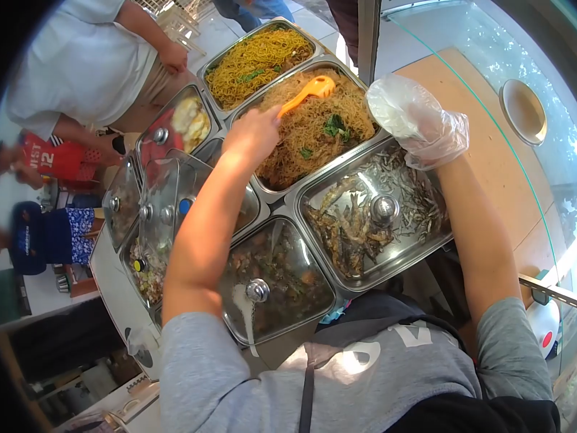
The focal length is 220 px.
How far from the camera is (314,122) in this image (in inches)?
16.20

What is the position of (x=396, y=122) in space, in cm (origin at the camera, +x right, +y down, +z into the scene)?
(15.6, -14.4, 28.2)

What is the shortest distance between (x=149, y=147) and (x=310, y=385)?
0.764 meters

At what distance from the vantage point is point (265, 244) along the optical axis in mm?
510

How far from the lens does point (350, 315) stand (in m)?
0.425

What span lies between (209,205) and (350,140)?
31.7 centimetres

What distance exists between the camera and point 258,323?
0.508 metres

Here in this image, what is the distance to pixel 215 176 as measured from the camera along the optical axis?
29.5cm

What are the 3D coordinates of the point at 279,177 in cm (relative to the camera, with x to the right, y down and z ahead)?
(-2.0, -8.6, 48.1)

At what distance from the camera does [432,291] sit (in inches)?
39.67

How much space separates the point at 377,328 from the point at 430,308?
3.815 ft

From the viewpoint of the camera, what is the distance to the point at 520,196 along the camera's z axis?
0.357 metres

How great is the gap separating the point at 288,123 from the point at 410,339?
16.53 inches

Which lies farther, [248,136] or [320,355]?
[248,136]

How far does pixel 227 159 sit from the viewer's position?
0.985ft

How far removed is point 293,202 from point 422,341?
35.6cm

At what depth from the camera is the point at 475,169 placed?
1.366 ft

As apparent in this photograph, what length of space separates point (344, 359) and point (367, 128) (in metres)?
0.404

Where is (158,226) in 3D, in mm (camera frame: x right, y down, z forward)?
(-373, 23, 552)
